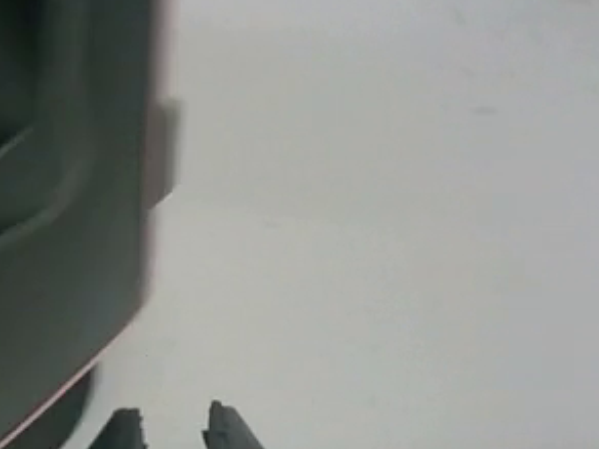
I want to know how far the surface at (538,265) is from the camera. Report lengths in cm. It's 46.1 cm away.
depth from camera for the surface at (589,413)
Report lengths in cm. It's about 42.8 cm away.
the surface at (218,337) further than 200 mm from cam Yes.
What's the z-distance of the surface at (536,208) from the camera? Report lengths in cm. Depth: 47.9 cm.
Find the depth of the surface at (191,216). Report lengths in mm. Roughly 400 mm from the viewpoint.
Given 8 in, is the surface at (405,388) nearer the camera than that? No.
